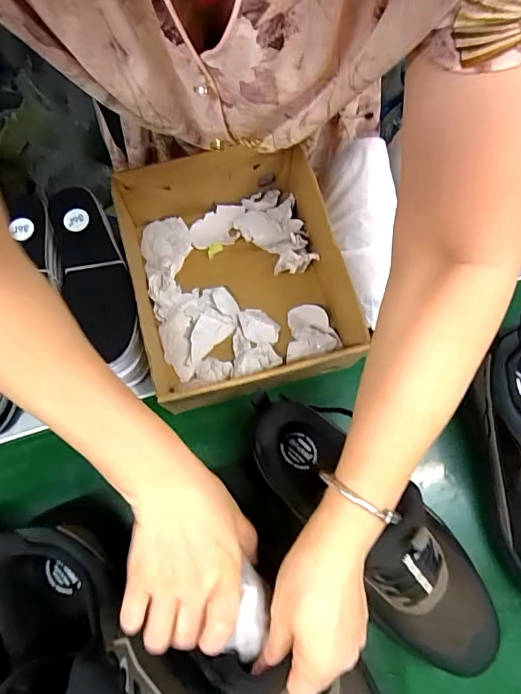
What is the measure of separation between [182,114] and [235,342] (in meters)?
0.244

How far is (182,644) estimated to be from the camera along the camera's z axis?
306mm

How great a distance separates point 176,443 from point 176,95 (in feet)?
0.843

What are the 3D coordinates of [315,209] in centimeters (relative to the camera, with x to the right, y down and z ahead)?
(6.2, -15.5, 48.9)

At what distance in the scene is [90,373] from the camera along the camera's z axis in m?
0.302

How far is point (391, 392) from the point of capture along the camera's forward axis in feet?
0.940

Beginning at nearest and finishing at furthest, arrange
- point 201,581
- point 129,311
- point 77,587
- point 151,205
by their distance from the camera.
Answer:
point 201,581 → point 77,587 → point 151,205 → point 129,311

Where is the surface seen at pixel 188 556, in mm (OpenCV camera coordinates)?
(-51, 149, 307)

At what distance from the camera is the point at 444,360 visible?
10.85 inches

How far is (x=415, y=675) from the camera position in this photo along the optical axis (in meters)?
0.445

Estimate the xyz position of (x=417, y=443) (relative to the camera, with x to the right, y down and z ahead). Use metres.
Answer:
(0.103, 0.063, 0.284)

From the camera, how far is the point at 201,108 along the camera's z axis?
318 mm

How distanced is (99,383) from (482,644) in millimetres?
417

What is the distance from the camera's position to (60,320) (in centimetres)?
30.2

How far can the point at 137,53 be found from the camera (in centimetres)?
26.8

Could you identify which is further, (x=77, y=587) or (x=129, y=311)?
(x=129, y=311)

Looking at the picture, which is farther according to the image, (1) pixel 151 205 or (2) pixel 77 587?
(1) pixel 151 205

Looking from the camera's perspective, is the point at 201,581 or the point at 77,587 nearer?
the point at 201,581

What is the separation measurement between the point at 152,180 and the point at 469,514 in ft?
1.708

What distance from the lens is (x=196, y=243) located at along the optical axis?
547mm

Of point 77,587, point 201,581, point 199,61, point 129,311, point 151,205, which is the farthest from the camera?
point 129,311

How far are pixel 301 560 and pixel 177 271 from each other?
359 mm

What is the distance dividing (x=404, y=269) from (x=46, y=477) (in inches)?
17.32
